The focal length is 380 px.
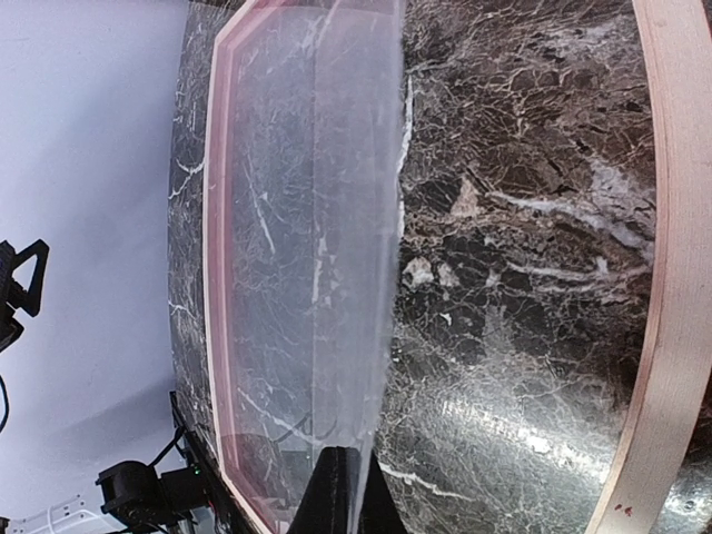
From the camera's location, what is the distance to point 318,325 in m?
0.21

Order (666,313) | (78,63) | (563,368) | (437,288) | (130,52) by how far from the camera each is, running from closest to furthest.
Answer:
(666,313)
(563,368)
(437,288)
(78,63)
(130,52)

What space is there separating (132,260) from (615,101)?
0.63m

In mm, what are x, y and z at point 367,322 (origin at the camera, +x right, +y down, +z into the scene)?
(10, 25, 177)

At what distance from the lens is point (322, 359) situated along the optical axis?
0.21 metres

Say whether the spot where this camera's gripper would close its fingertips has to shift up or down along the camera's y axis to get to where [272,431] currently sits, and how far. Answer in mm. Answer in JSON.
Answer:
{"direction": "down", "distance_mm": 73}

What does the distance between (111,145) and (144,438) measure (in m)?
0.52

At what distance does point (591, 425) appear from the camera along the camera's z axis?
95 millimetres

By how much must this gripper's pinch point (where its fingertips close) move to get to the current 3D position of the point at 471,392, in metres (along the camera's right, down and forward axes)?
(0.046, -0.005, 0.039)

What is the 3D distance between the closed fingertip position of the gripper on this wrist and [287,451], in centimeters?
18.3

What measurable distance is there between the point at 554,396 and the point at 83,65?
683 mm

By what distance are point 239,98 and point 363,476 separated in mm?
296

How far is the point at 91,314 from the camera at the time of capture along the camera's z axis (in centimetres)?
51.9

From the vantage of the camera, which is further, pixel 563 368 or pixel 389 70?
pixel 389 70

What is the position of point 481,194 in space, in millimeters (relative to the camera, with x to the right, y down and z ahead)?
(47, -26, 126)

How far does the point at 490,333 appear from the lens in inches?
4.96

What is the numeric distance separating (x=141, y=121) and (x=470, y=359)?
1.972 ft

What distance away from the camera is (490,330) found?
0.413 feet

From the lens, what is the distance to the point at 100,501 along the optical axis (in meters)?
0.35

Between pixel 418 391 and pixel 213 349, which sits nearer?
pixel 418 391

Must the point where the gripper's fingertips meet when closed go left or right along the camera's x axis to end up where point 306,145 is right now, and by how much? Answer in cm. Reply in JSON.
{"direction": "left", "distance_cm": 2.3}

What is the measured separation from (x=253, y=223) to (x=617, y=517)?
0.886ft

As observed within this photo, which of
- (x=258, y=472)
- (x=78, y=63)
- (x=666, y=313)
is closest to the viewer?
(x=666, y=313)

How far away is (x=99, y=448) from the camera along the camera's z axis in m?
0.54

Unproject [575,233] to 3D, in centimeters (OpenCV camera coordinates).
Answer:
(6.9, -1.0, 10.0)

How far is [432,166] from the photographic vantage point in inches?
5.60
